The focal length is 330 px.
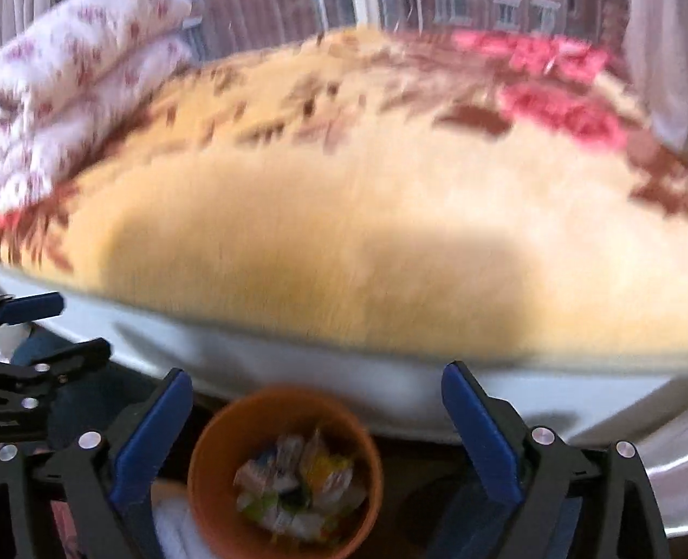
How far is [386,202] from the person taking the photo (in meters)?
0.22

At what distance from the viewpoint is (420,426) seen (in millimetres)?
465

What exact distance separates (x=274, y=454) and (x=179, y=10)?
0.96 m

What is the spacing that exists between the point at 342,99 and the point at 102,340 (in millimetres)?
391

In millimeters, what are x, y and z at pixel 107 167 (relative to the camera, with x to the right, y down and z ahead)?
(-319, -155, 350)

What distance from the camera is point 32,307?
0.16m

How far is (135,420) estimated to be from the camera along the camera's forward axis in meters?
0.07

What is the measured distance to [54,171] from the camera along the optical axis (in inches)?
13.26

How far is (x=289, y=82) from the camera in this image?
17.88 inches

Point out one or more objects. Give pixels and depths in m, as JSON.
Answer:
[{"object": "bed", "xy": [369, 208], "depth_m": 0.220}]

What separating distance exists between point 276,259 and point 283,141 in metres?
0.19

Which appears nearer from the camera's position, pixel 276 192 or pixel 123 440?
pixel 123 440

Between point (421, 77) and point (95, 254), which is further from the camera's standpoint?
point (421, 77)

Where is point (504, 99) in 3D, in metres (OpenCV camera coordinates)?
(0.229, -0.248, 0.376)

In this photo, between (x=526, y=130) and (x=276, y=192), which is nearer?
(x=276, y=192)

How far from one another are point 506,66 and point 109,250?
2.179ft

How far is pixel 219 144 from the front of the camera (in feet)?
1.20

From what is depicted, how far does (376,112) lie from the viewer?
370 millimetres
